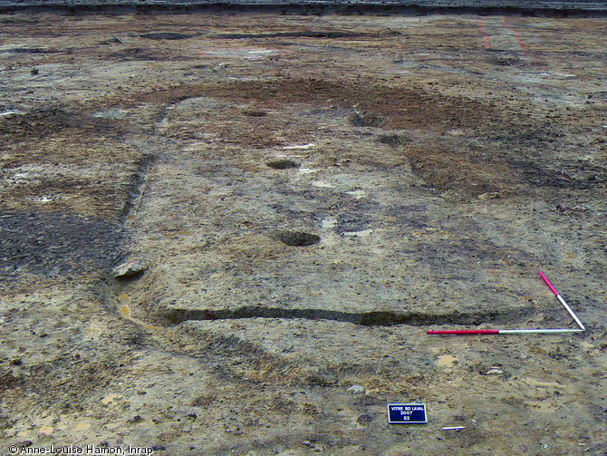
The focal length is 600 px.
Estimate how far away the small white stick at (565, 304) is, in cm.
346.7
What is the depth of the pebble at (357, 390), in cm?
275.4
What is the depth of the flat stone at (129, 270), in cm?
382.8
